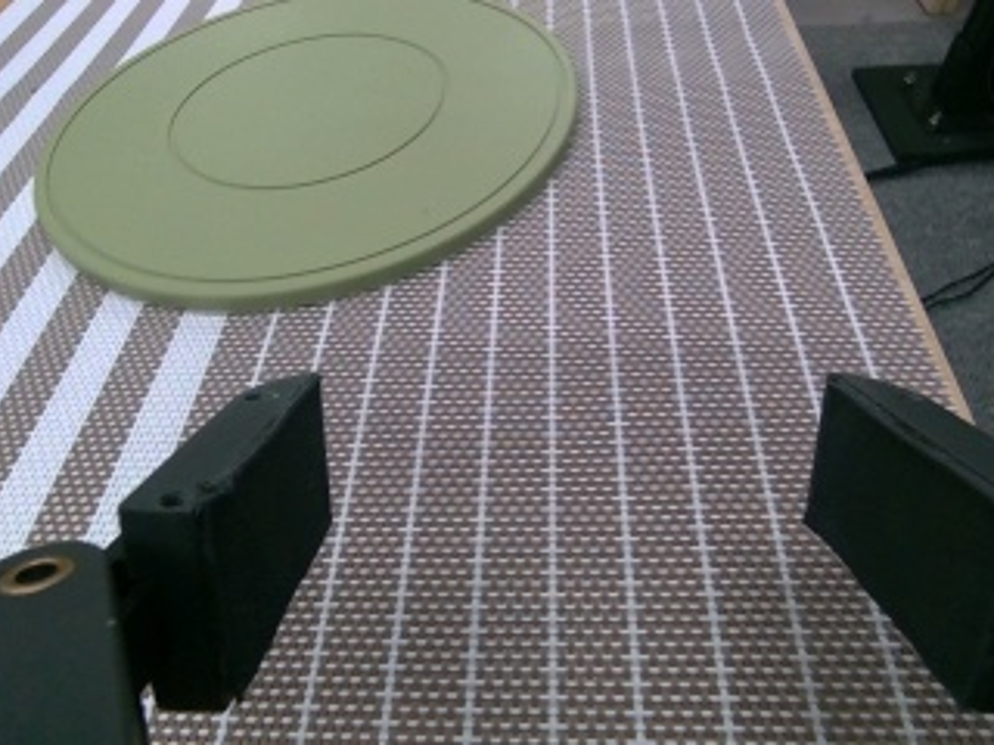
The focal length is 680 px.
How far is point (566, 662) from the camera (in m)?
0.106
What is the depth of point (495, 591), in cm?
11.4
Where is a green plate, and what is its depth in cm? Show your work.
Location: (321, 138)
Edges: (38, 182), (572, 119)
Span in the image = sqrt((572 - 38)^2 + (182 - 119)^2) = 538 px
True span ≈ 15.3 cm
Depth = focal length * true span / span in the image = 680 * 15.3 / 538 = 19.3 cm
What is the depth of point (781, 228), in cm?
16.3
